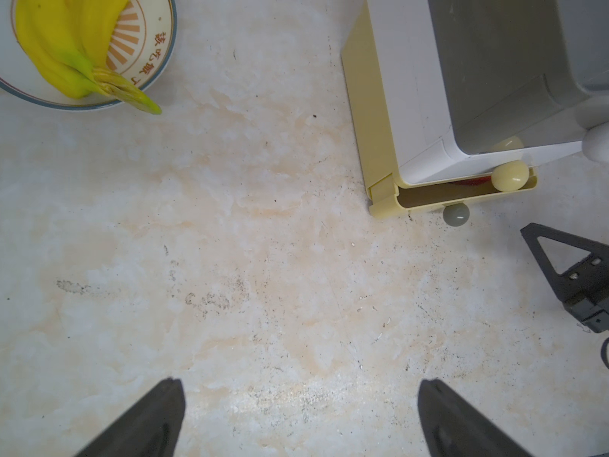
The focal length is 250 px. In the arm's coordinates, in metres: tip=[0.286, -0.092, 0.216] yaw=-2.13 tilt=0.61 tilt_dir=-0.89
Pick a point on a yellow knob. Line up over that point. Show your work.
Yellow knob: pixel (511, 175)
Spot straight below the gripper: (253, 307)
Gap right in the picture ≈ 0.227 m
Gap up in the picture ≈ 0.122 m
Picture right, in the arm's axes = (cos(yaw), sin(yaw)) = (cos(-2.13), sin(-2.13)) = (-0.531, -0.848)
Picture up, in the arm's axes = (-sin(yaw), cos(yaw)) = (0.848, -0.531)
Move = gap right * picture right + gap up * picture up = 0.227 * (-0.531, -0.848) + 0.122 * (0.848, -0.531) = (-0.017, -0.257) m
Target = tip + move = (0.286, -0.092) + (-0.017, -0.257) = (0.269, -0.349) m
Distance to move = sqrt((-0.017)^2 + (-0.257)^2) = 0.258 m
Lined up before the move (within 0.02 m)? 0.258 >= 0.02, so no
